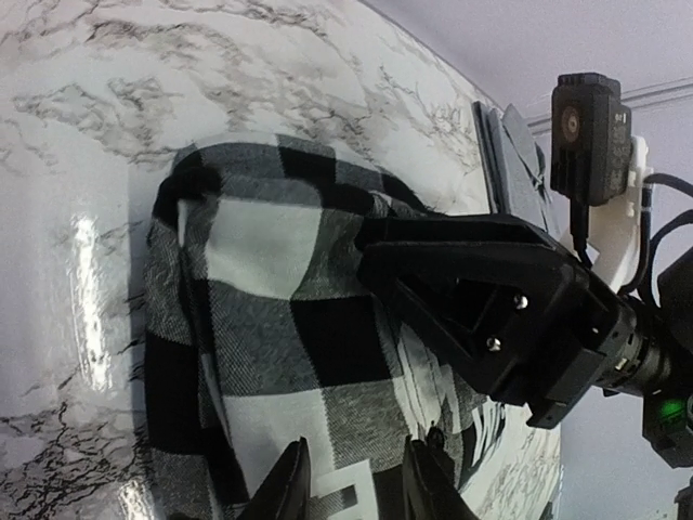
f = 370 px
[INFO] range to the long sleeve shirt seen at (271,325) (centimeters): 12.4
[INFO] point (234,372) z distance from camera (centimeters): 10.6
[INFO] depth of point (52,140) (centimeters): 9.9
[INFO] point (361,120) depth (from camera) (centimeters): 23.8
